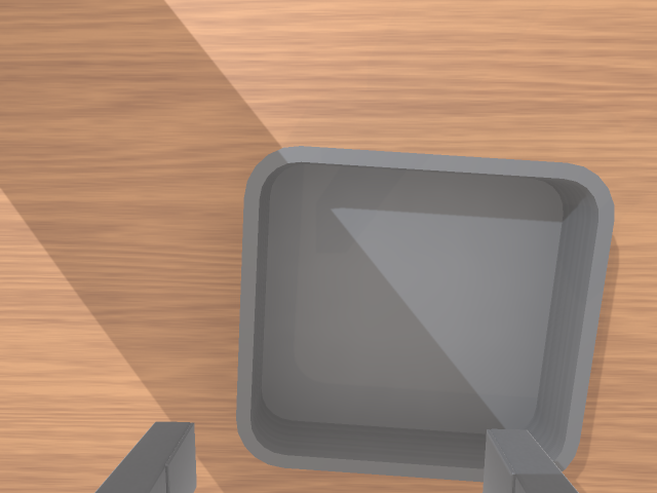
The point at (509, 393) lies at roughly 18.2 centimeters from the camera.
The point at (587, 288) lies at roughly 15.1 centimeters from the camera.
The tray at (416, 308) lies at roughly 17.7 centimeters from the camera.
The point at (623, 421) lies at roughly 18.6 centimeters from the camera.
